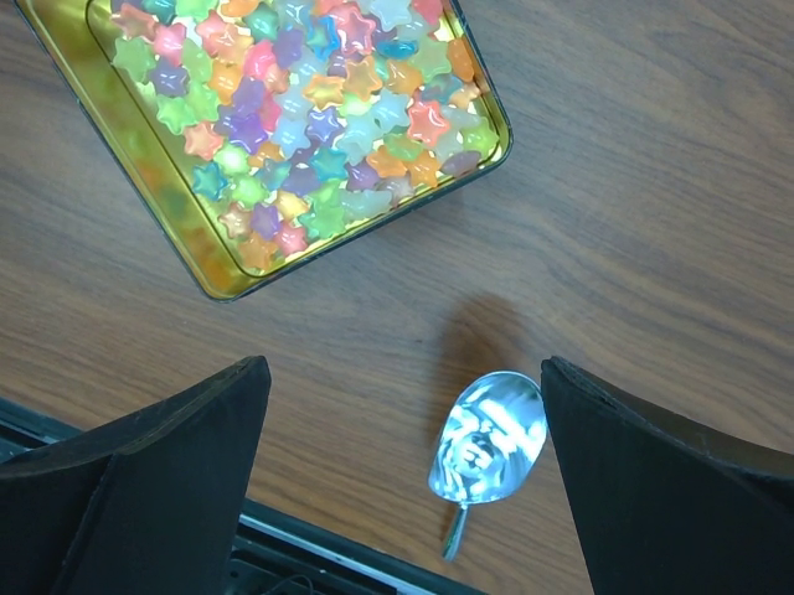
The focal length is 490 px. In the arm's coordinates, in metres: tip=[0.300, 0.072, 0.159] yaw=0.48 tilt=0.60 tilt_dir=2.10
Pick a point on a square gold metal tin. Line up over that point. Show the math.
Square gold metal tin: at (185, 248)
Spot straight below the gripper: (414, 265)
Error right in the picture ≈ -0.114 m
Error up in the picture ≈ 0.019 m
Picture right, in the arm's axes = (cos(yaw), sin(yaw)) = (cos(0.48), sin(0.48)) = (0.887, 0.462)
Picture up, in the arm's axes = (-sin(yaw), cos(yaw)) = (-0.462, 0.887)
Move = error right · picture right + error up · picture up = -0.114 · (0.887, 0.462) + 0.019 · (-0.462, 0.887) = (-0.110, -0.036) m
Target = tip + move = (0.300, 0.072) + (-0.110, -0.036) = (0.190, 0.036) m
Length of the move = √((-0.110)² + (-0.036)²) = 0.116 m
Lined up before moving (within 0.02 m)? 0.116 ≥ 0.02, so no
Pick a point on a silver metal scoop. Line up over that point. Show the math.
Silver metal scoop: at (488, 440)
Spot straight below the gripper: (414, 265)
Error right in the picture ≈ 0.040 m
Error up in the picture ≈ -0.083 m
Picture right, in the arm's axes = (cos(yaw), sin(yaw)) = (cos(0.48), sin(0.48)) = (0.887, 0.462)
Picture up, in the arm's axes = (-sin(yaw), cos(yaw)) = (-0.462, 0.887)
Move = error right · picture right + error up · picture up = 0.040 · (0.887, 0.462) + (-0.083) · (-0.462, 0.887) = (0.074, -0.055) m
Target = tip + move = (0.300, 0.072) + (0.074, -0.055) = (0.374, 0.017) m
Length of the move = √(0.074² + (-0.055)²) = 0.092 m
Lined up before moving (within 0.02 m)? 0.092 ≥ 0.02, so no
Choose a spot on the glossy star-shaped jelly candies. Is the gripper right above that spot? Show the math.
Glossy star-shaped jelly candies: at (310, 123)
Spot straight below the gripper: (414, 265)
Error right in the picture ≈ -0.056 m
Error up in the picture ≈ 0.080 m
Picture right, in the arm's axes = (cos(yaw), sin(yaw)) = (cos(0.48), sin(0.48)) = (0.887, 0.462)
Picture up, in the arm's axes = (-sin(yaw), cos(yaw)) = (-0.462, 0.887)
Move = error right · picture right + error up · picture up = -0.056 · (0.887, 0.462) + 0.080 · (-0.462, 0.887) = (-0.087, 0.045) m
Target = tip + move = (0.300, 0.072) + (-0.087, 0.045) = (0.213, 0.117) m
Length of the move = √((-0.087)² + 0.045²) = 0.098 m
Lined up (within 0.02 m)? 0.098 ≥ 0.02, so no
